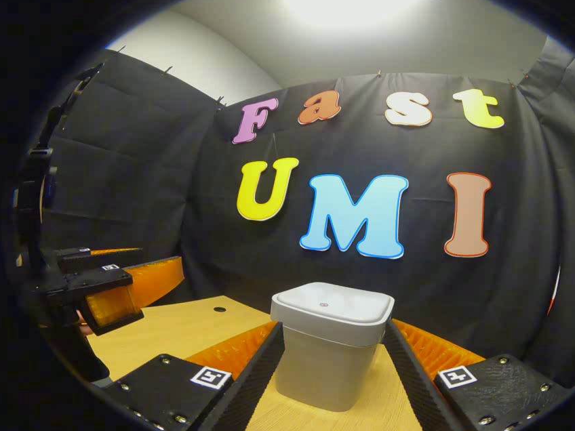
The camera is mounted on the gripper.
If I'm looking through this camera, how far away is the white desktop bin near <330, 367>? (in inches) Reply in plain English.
The distance between the lens and the white desktop bin near <330, 367> is 9.6 in.
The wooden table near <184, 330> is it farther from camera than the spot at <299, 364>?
yes
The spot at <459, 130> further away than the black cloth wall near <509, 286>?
yes
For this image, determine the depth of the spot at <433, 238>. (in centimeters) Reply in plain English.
The camera is separated from the spot at <433, 238> by 51.5 cm.
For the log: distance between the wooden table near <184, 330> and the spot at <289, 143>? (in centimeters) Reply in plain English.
The real-world distance between the wooden table near <184, 330> and the spot at <289, 143> is approximately 89.5 cm.
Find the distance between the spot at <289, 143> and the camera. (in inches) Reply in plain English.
The camera sees the spot at <289, 143> at a depth of 35.0 in.
